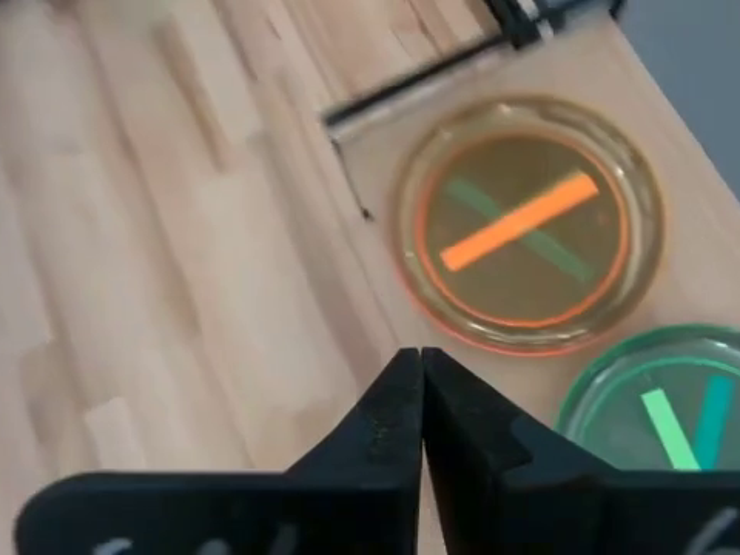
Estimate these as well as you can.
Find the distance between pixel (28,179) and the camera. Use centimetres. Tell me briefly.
The depth of pixel (28,179) is 52.0 cm.
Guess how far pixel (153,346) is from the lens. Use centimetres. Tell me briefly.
Pixel (153,346) has a depth from the camera of 46.3 cm.
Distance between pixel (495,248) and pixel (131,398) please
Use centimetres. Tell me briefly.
distance from pixel (495,248) to pixel (131,398) is roughly 35.8 cm
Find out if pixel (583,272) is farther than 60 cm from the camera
No
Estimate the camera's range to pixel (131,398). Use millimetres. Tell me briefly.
Pixel (131,398) has a depth from the camera of 456 mm.
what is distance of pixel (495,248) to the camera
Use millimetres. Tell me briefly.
In this image, the depth of pixel (495,248) is roughly 289 mm.
